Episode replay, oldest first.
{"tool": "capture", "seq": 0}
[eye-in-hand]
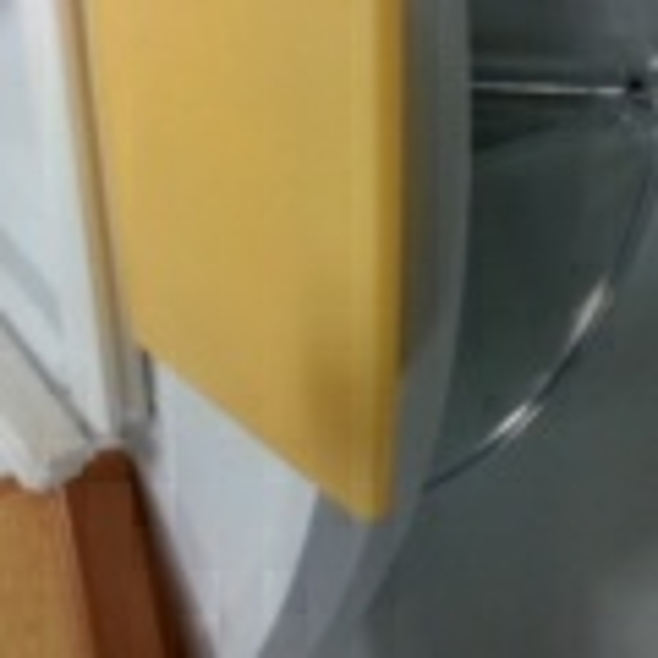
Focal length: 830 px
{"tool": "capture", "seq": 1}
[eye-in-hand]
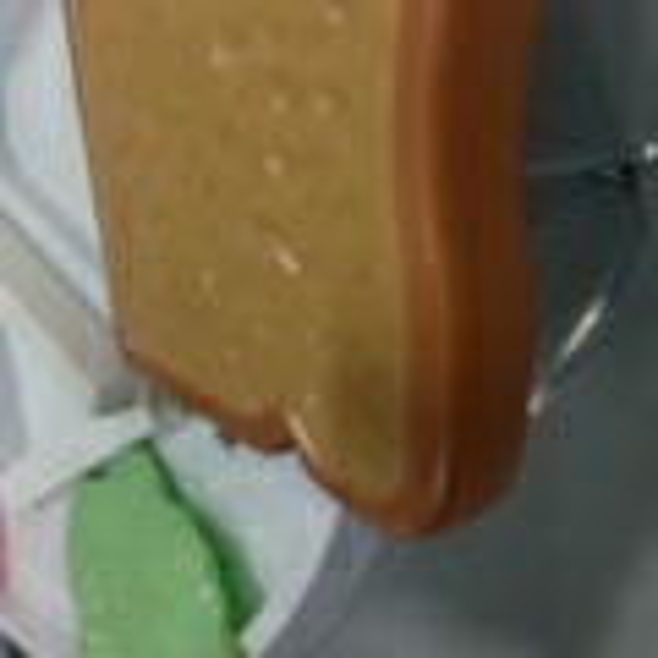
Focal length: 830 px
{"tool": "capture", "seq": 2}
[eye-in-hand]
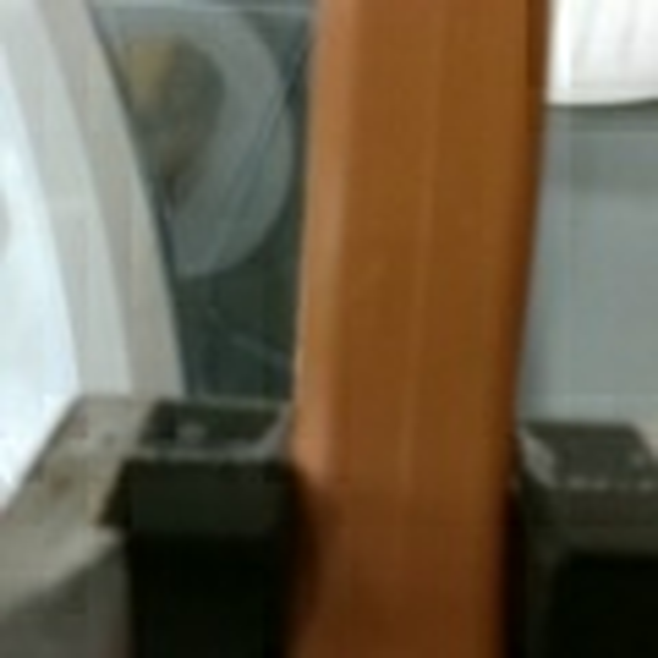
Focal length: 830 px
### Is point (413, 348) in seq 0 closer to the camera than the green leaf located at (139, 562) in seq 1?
Yes.

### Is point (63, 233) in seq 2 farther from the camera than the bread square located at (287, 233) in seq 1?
Yes.

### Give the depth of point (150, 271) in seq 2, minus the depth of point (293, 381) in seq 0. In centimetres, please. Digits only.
5.9

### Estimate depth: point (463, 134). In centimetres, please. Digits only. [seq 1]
7.2

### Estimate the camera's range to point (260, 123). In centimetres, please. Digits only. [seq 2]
22.1

